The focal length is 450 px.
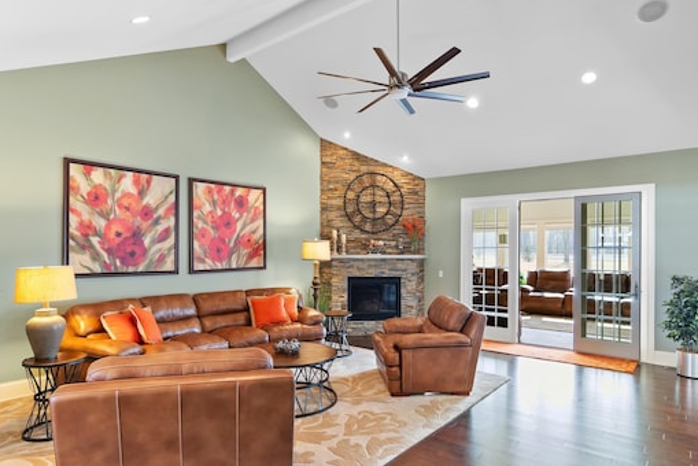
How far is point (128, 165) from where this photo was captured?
5247 mm

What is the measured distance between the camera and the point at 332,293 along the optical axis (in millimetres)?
7507

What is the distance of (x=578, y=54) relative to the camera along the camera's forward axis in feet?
15.2

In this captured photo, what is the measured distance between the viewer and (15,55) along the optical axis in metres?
3.91

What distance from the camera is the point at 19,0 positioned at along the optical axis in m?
2.92

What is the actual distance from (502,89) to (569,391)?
349 cm

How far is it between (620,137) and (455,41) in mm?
2643

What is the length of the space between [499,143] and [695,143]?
233cm

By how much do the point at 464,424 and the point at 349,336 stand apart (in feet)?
13.1

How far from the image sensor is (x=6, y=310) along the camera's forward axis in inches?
169

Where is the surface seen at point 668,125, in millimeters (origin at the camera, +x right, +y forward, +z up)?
(3822, 5352, 1280)

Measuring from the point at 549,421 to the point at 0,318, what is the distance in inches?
200

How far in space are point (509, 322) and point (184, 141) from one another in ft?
18.1

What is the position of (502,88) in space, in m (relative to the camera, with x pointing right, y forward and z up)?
(1.83, 5.38, 1.71)

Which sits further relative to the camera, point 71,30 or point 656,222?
point 656,222

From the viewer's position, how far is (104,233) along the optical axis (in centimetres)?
502

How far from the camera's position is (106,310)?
15.3 feet

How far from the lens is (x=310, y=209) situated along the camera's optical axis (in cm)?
753

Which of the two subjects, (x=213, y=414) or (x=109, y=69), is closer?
(x=213, y=414)

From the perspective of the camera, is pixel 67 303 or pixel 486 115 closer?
pixel 67 303

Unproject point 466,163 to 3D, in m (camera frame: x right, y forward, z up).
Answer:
(1.92, 7.28, 1.11)

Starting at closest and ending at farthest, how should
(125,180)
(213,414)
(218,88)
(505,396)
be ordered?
1. (213,414)
2. (505,396)
3. (125,180)
4. (218,88)

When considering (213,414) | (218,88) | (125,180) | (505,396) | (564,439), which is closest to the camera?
(213,414)
